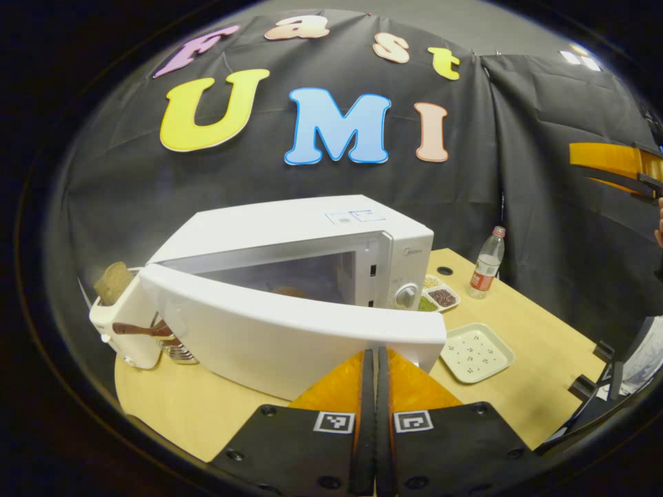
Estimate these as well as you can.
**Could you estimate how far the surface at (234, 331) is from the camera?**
165 millimeters.

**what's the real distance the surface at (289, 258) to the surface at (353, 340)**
187 millimeters.

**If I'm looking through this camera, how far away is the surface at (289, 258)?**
298 millimeters.

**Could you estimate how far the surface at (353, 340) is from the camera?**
134 millimeters.

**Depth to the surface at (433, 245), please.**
900 millimeters.

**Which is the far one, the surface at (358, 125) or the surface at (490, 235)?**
The surface at (490, 235).

